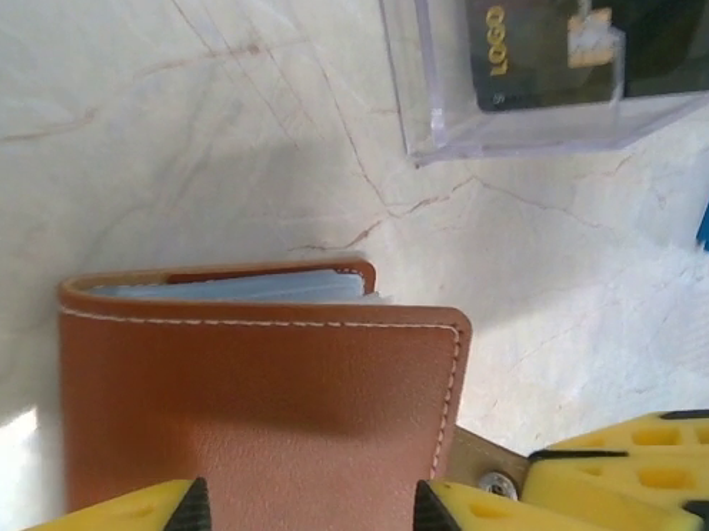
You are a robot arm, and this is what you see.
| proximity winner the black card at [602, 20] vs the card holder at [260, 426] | the card holder |
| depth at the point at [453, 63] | 15 centimeters |
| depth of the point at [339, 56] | 13 centimeters |
